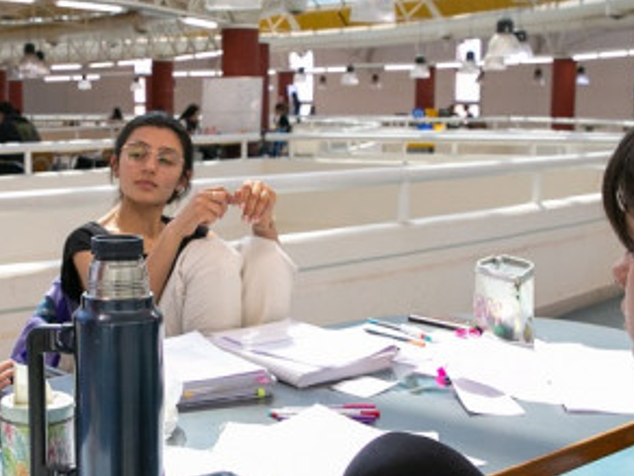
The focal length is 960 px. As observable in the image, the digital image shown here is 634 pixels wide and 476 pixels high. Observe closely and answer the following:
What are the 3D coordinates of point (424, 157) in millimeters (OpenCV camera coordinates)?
(1325, -1000, 12068)

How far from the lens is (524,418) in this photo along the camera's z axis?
6.87ft

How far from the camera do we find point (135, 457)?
130cm

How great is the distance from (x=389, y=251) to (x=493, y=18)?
1903 centimetres

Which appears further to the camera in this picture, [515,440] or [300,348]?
[300,348]

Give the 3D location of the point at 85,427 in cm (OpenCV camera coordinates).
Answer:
(-32, 26, 130)

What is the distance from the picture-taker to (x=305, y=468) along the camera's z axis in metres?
1.71

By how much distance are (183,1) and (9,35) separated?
11.0 meters

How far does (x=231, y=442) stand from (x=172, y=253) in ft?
3.28

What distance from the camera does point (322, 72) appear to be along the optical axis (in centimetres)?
3687

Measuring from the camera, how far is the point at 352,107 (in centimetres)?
3659

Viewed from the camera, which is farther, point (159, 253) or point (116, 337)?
point (159, 253)

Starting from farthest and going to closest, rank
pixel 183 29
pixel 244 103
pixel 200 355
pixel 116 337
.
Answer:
pixel 183 29 > pixel 244 103 > pixel 200 355 > pixel 116 337

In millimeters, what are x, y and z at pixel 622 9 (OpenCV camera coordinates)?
(6213, -4667, 20087)

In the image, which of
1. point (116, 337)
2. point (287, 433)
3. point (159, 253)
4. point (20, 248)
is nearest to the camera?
point (116, 337)

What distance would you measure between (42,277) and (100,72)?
38.7m

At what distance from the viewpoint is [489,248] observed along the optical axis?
5890 millimetres

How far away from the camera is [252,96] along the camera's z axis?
12.6 meters

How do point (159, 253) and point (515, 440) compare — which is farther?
point (159, 253)

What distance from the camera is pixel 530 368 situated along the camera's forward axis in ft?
8.06

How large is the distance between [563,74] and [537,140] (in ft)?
63.8

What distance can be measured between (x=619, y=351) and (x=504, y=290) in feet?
1.14

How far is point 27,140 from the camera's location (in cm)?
1026
